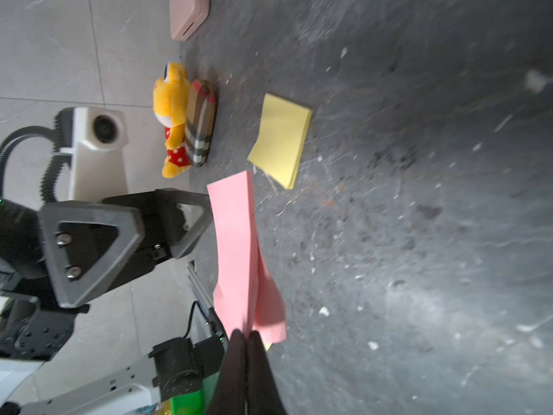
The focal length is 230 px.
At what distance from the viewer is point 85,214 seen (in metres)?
0.128

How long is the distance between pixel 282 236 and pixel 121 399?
0.375 metres

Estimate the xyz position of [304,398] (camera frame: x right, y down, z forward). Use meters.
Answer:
(0.033, 0.219, 0.292)

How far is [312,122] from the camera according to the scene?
22.6 cm

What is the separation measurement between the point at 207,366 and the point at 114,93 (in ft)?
2.076

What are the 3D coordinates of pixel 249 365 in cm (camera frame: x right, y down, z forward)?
(-0.9, 4.7, 7.3)

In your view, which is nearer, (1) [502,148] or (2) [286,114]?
(1) [502,148]

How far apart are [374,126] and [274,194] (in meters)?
0.141

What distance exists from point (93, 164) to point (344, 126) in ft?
0.695

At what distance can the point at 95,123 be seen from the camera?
0.173m

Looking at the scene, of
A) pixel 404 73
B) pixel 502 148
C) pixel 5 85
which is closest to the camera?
pixel 502 148

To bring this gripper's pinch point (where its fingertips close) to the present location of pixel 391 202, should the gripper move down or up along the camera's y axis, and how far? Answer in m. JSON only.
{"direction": "up", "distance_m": 0.054}

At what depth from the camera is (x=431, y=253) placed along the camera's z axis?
15.9cm

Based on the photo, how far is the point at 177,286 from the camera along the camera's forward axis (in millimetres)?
715

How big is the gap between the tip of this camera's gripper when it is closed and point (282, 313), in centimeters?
2.1

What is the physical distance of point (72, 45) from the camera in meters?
0.486

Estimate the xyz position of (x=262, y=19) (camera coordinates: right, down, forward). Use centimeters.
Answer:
(-1.7, -20.1, 26.7)

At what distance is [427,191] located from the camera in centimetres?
15.7

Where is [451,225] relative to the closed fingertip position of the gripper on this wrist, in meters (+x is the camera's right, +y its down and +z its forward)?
(0.112, -0.041, 0.055)

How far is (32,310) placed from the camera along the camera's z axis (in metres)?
0.194

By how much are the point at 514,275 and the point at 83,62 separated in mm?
773

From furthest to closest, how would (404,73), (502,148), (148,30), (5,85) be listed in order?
(148,30)
(5,85)
(404,73)
(502,148)

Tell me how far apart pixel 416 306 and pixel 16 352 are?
35.4cm

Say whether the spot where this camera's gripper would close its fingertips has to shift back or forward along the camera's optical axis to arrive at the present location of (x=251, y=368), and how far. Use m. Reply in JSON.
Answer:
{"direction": "back", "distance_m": 0.022}

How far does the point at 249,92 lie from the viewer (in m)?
0.310

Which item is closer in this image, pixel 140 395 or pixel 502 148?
pixel 502 148
